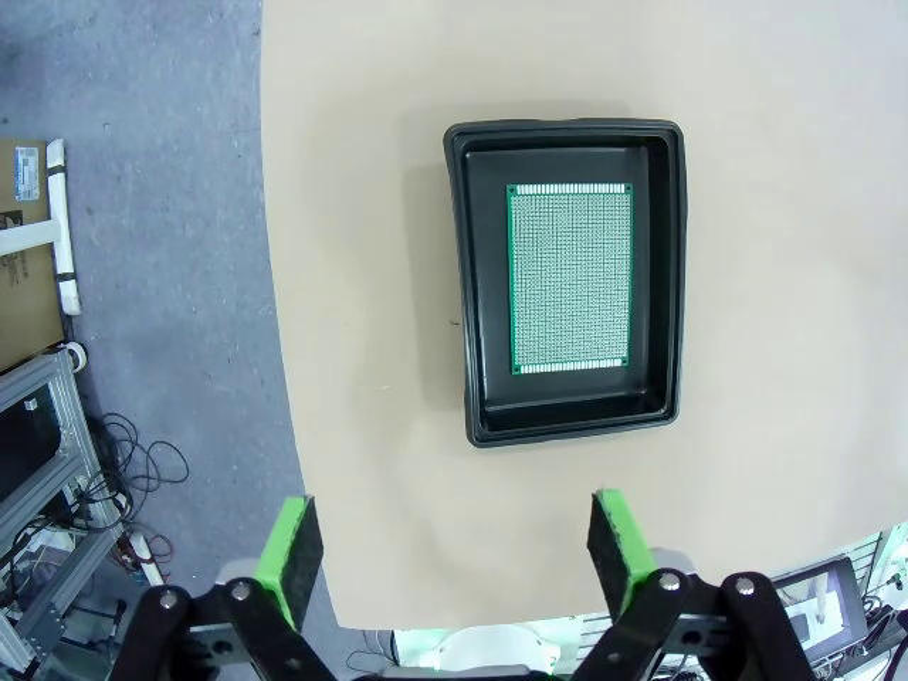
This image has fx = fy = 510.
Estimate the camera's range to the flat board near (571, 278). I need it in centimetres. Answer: 31.2
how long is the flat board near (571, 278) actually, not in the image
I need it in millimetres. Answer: 119
